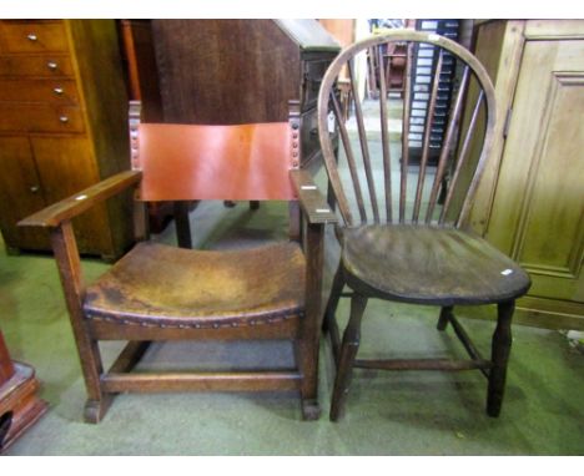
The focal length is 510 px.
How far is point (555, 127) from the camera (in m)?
1.30
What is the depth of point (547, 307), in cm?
148.3
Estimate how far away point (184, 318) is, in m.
1.06
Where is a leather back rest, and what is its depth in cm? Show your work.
Location: (214, 161)
Opposite edges: (132, 160), (296, 162)
Span in pixels = sqrt((296 - 132)^2 + (162 - 160)^2) = 164 px
Physical span ≈ 42.7 cm
Depth = focal length * physical span / span in pixels = 510 * 42.7 / 164 = 132.8 cm
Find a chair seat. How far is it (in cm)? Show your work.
Location: (201, 287)
Opposite edges: (86, 292), (303, 279)
Span in pixels = sqrt((303 - 86)^2 + (292 - 279)^2) = 217 px
Physical span ≈ 49.6 cm
Depth = focal length * physical span / span in pixels = 510 * 49.6 / 217 = 116.6 cm
